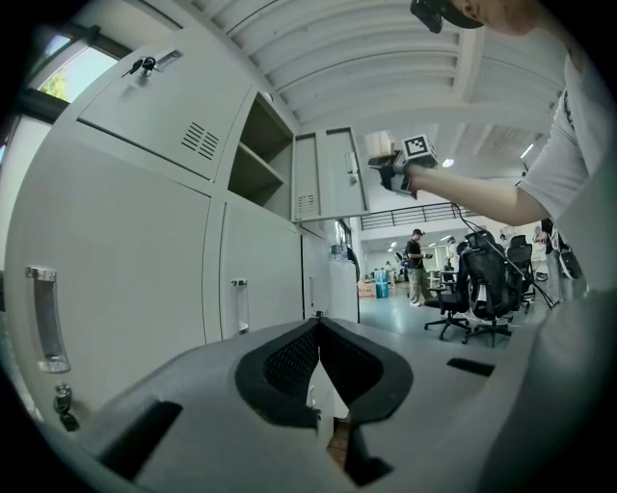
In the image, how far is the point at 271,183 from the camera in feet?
1.81

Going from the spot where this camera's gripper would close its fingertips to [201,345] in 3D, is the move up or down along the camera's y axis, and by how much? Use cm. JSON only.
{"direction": "down", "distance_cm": 10.0}

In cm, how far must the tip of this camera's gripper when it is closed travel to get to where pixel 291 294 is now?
32.6

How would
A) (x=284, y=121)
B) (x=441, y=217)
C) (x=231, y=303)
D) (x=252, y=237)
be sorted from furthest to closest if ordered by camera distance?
(x=441, y=217) → (x=284, y=121) → (x=252, y=237) → (x=231, y=303)

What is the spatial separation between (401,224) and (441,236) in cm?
174.1

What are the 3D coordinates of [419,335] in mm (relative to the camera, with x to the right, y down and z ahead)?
(1382, 1147, 1459)

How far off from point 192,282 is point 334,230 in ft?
2.79

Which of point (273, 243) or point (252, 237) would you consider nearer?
point (252, 237)

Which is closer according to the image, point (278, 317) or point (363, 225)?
point (278, 317)

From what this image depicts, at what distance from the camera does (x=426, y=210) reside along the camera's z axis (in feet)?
16.78

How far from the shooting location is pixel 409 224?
537.3 centimetres

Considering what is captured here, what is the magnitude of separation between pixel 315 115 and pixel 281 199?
1.51 metres

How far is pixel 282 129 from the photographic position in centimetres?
50.9

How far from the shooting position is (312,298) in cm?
51.3

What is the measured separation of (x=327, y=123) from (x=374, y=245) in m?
5.36

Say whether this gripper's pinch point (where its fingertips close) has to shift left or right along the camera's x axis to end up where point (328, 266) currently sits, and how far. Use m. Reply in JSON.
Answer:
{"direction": "right", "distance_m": 0.071}

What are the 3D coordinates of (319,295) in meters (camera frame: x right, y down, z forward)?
(0.028, 0.200, 0.586)

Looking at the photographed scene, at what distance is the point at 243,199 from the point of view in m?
0.29

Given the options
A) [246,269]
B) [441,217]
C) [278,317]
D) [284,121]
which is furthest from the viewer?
[441,217]

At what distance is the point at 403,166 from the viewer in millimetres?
300

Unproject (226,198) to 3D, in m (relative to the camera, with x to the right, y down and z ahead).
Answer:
(-0.168, -0.094, 0.252)

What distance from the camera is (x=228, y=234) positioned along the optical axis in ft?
0.82

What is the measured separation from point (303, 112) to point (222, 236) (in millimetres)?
1784

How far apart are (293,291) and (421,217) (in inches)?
265.73

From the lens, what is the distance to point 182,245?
0.569 ft

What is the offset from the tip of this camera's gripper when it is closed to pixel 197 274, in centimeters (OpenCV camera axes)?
(-18.7, -1.0, 7.9)

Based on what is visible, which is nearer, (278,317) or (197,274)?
(197,274)
